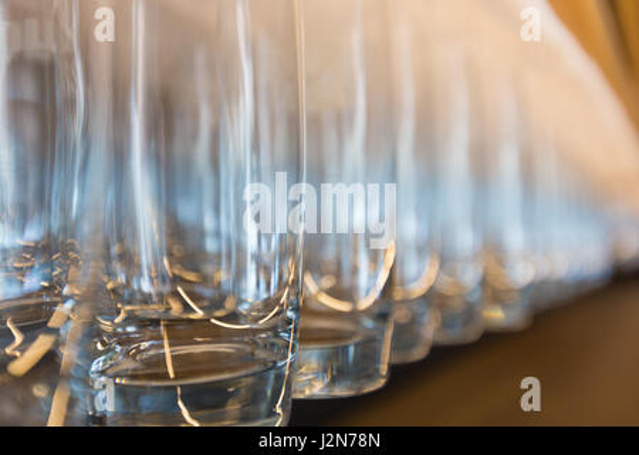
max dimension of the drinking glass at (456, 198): 150 mm
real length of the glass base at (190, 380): 52 mm
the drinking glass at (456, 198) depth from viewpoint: 538 mm
